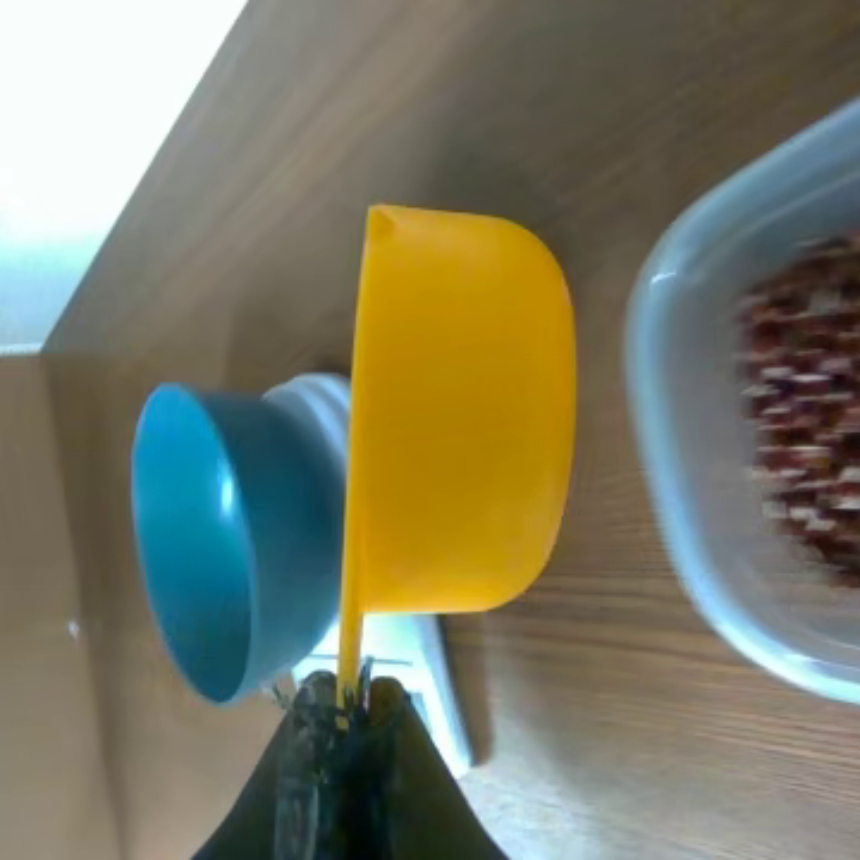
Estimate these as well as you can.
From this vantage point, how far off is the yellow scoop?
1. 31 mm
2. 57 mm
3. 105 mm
3.
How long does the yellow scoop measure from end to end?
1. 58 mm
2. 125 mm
1.
